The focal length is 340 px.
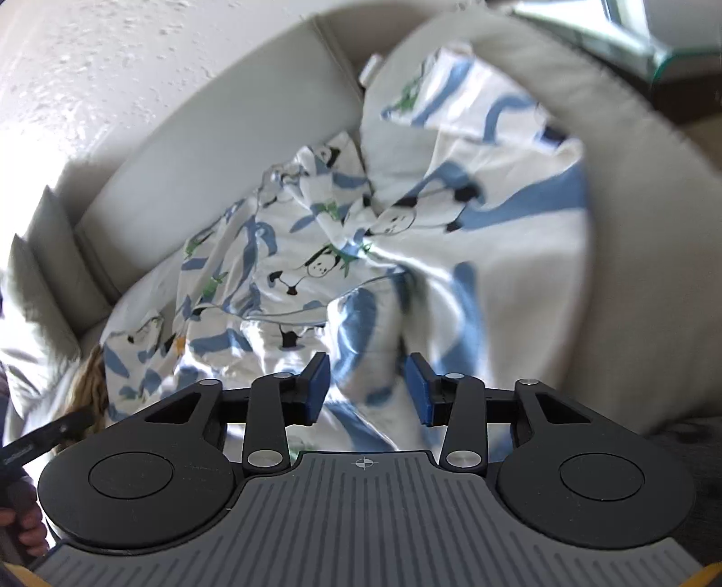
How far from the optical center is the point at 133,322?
0.583 meters

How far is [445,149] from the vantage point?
10.91 inches

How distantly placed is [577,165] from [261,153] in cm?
56.8

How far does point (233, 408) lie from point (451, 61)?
0.371 metres

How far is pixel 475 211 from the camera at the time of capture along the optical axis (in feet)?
0.716

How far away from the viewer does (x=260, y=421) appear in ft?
0.231

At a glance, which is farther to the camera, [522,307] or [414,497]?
[522,307]

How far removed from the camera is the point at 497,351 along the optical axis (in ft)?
0.565

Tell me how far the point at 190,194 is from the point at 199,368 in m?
0.474

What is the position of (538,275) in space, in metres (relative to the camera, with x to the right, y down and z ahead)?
(0.091, -0.008, 0.169)

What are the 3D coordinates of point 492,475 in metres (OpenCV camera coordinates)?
(0.023, 0.036, 0.056)

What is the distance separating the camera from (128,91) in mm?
558

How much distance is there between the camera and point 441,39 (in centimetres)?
38.6

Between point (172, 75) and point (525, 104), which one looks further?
point (172, 75)

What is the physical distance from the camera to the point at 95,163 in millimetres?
673

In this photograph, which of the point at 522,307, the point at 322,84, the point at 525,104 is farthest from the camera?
the point at 322,84

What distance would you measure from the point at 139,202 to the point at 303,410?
83.3 cm

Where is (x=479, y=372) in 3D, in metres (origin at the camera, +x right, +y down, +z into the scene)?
(0.059, 0.046, 0.176)

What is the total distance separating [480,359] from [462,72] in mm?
282

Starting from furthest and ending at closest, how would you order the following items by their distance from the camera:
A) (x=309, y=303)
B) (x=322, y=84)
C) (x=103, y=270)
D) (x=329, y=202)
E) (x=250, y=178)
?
(x=103, y=270) > (x=250, y=178) > (x=322, y=84) > (x=329, y=202) > (x=309, y=303)

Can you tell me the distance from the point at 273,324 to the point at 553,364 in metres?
0.257

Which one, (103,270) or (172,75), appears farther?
(103,270)

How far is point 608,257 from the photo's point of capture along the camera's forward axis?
151 millimetres
